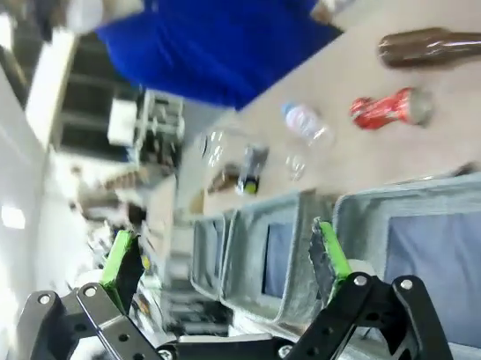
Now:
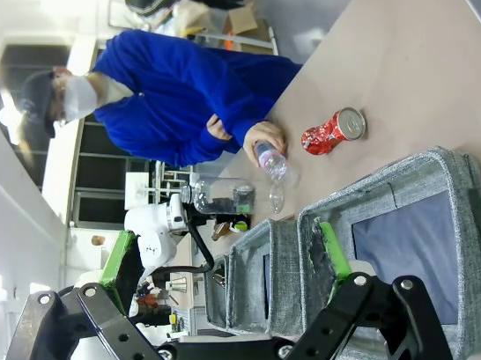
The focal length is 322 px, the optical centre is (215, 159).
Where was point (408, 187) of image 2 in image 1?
[468, 195]
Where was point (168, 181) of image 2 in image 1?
[156, 115]
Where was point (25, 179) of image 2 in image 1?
[11, 99]
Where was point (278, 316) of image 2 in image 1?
[291, 304]
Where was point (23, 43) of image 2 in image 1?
out of view
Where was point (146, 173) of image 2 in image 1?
[134, 103]
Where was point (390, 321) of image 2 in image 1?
on the gripper
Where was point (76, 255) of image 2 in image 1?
[53, 185]
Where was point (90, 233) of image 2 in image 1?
[69, 162]
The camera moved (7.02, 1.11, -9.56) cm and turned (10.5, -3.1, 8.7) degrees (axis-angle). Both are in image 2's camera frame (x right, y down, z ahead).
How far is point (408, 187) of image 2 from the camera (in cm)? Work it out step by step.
Same point in image 1: (468, 195)
Lens distortion: too large to triangulate
Estimated depth ≈ 36.1 cm
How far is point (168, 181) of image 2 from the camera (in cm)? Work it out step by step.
Same point in image 1: (156, 115)
Lens distortion: small
With the camera's turn undone = (156, 115) rotated by (-10.5, 3.1, -8.7) degrees = (173, 182)
Shift in x = 173 − 168 = 5 px, too small to triangulate
Estimated depth ≈ 617.5 cm
